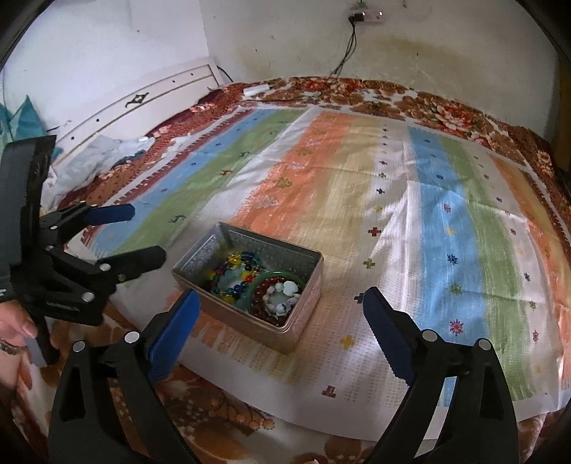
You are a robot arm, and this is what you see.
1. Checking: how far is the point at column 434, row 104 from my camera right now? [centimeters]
approx. 67.2 cm
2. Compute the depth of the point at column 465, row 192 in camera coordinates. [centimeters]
approx. 35.7 cm
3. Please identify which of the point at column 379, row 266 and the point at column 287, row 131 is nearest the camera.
the point at column 379, row 266
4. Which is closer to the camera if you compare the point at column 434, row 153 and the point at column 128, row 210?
the point at column 128, row 210
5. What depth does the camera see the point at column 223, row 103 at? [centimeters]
approx. 94.1 cm
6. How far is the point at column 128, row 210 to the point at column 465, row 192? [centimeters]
approx. 59.5 cm
